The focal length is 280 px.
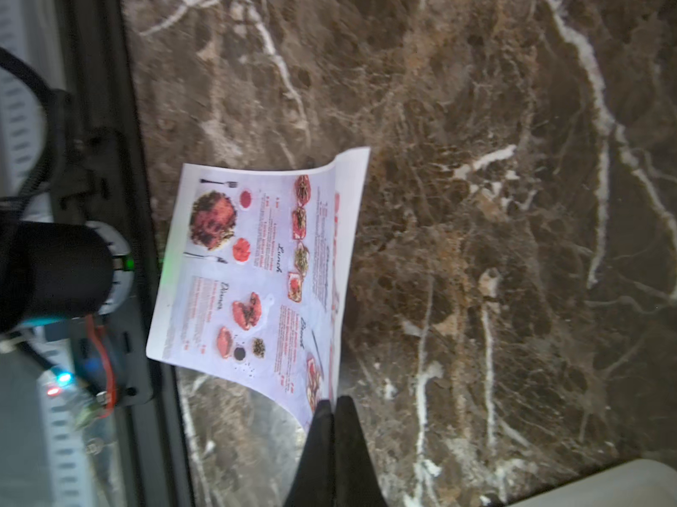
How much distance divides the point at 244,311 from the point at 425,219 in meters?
0.140

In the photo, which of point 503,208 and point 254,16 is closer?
point 503,208

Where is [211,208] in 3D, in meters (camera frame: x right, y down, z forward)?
(-0.095, -0.032, 0.211)

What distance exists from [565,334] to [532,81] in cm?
14.6

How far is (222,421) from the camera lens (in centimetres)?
21.3

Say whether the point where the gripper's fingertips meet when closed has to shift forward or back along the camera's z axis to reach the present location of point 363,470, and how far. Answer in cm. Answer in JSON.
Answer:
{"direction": "back", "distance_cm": 3.1}

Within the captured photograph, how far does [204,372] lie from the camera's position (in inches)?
8.41

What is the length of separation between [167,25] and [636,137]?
32.6cm

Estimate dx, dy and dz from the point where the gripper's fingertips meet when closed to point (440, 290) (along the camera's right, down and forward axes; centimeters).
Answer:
(6.7, -2.8, 9.0)

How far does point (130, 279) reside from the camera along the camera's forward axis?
209 millimetres

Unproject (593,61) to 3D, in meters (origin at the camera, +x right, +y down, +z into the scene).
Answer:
(0.151, -0.107, 0.171)

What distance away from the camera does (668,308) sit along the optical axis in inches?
6.56

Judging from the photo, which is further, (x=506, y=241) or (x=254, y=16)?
(x=254, y=16)

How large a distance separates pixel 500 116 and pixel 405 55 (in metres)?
0.072

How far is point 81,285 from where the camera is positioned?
18.0 cm

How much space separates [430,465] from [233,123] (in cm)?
26.1

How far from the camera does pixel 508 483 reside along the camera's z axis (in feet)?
0.595

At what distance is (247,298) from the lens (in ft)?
0.675

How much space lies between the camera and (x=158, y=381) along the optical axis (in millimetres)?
218

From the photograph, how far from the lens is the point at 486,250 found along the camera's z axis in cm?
18.1

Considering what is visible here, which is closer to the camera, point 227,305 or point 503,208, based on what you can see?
point 503,208

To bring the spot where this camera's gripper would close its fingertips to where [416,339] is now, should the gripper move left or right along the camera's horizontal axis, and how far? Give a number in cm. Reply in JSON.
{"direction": "right", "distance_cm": 5.2}

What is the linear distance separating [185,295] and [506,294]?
0.225 meters

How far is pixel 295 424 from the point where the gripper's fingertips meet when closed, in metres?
0.130

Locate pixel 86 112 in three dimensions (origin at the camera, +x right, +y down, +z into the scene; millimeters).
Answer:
(-202, -106, 223)
